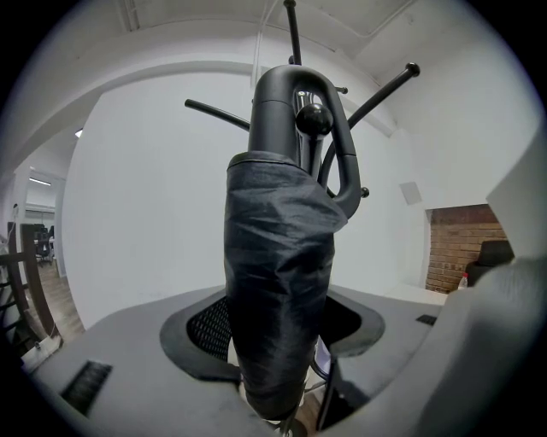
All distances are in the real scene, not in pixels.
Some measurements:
Operator: what is distance between the spot at pixel column 370, row 127 and the spot at pixel column 196, row 281
Reply in plain English.
Robot: They're about 61.1 inches apart.
Operator: Checking: how far is the spot at pixel column 361, row 125 from my camera right now? Reply in plain English.
Robot: Roughly 30.2 inches from the viewpoint.
Operator: how far away is the spot at pixel column 337, row 260 from the camera in this shot
Reply in plain English.
Robot: Around 23.2 inches.
Operator: closest to cam between the spot at pixel column 197, row 191 and the spot at pixel column 326, row 197? Reply in plain English.
Robot: The nearer one is the spot at pixel column 326, row 197.
Operator: Say the depth of the spot at pixel column 244, row 209. Reply in plain English.
Robot: Around 2.7 inches.
Operator: distance between the spot at pixel column 361, row 125 and the spot at pixel column 337, row 260? Reply in plain English.
Robot: Around 40.6 inches.
Operator: Length of the straight line joining the spot at pixel column 244, row 209 and the spot at pixel column 326, row 197? Reply in plain English.
Robot: I'd say 1.9 inches.
Operator: Where along the depth axis is the spot at pixel column 370, row 127, counting from the camera? Reply in plain English.
Robot: It's roughly 31.9 inches from the lens.
